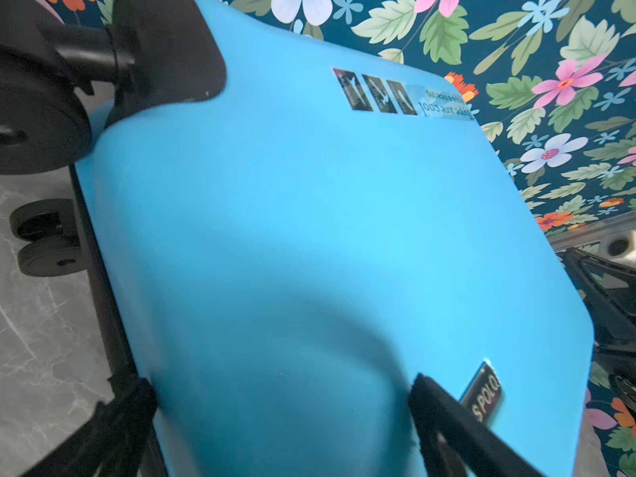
Tell me the along-axis distance from the gripper's tips to the wheel @ [3, 116]. A rough figure will do. 0.05 m
Is the gripper more to the left than the wheel @ [3, 116] is? Answer yes or no. no
